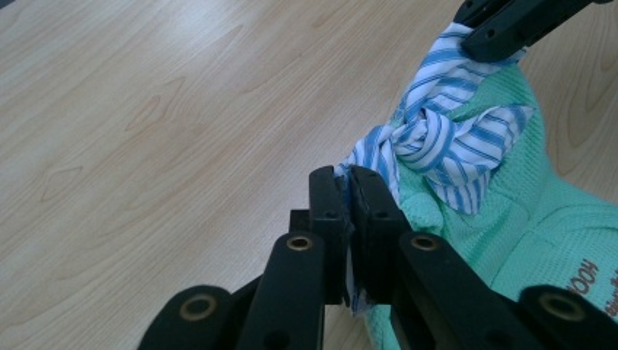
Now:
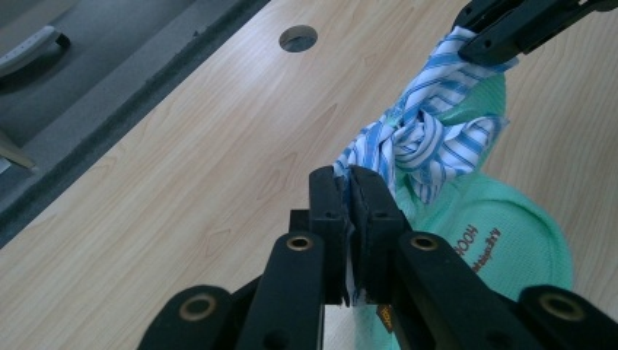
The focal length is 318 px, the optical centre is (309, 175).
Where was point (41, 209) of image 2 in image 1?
out of view
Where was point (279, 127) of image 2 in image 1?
[166, 46]
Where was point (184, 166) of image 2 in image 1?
[28, 87]
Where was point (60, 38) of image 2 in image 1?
out of view
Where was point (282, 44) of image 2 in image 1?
out of view
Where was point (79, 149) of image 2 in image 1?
out of view
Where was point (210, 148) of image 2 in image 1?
[70, 66]
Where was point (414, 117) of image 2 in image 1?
moved
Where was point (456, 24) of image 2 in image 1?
moved
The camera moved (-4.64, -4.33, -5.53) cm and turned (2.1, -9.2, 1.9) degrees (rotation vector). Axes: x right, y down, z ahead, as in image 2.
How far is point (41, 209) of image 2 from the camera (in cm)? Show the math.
Match in image 1: out of view, so can't triangulate
Estimated depth ≈ 108.7 cm
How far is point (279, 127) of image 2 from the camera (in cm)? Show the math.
Match in image 1: (166, 46)
Lens distortion: small
Without the rotation = (166, 46) rotated by (-2.1, 9.2, -1.9) degrees = (222, 70)
Parallax in x = 222 - 279 = -57 px
Pixels from centre = 222 - 309 = -87 px
Depth = (focal length * move right - pixels from centre * move ahead) / parallax = (318 * (-4.64) - (-87) * (-5.53)) / (-57) = (-1475.52 - 481.11) / (-57) = -1956.63 / (-57) = 34.3 cm
